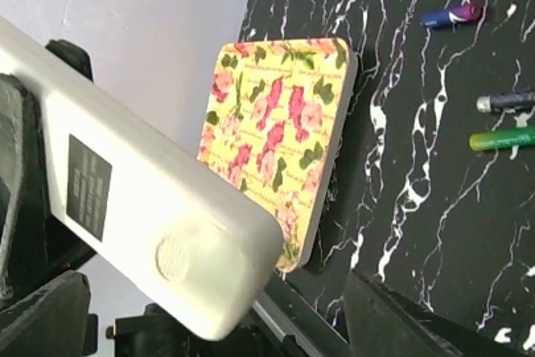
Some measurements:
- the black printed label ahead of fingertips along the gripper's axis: 2.8 centimetres
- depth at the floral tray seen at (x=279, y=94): 54.9 centimetres
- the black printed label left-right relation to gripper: Left
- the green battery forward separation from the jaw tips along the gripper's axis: 13.4 centimetres
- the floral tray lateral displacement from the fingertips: Right: 6.1 centimetres
